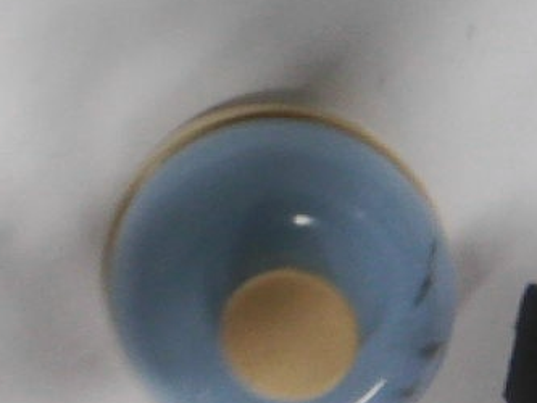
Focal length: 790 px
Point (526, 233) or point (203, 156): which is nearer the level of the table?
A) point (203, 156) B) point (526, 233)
B)
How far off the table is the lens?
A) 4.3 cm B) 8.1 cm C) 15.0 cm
C)
